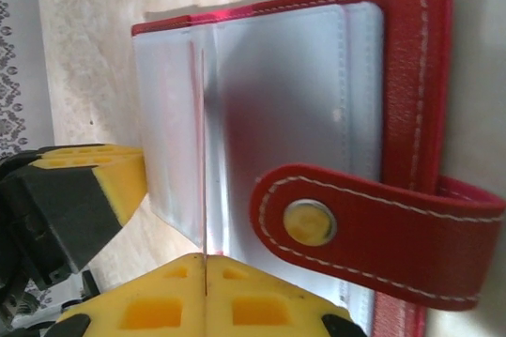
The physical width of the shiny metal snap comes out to 1.1 centimetres.
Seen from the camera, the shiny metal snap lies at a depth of 8.1 centimetres.
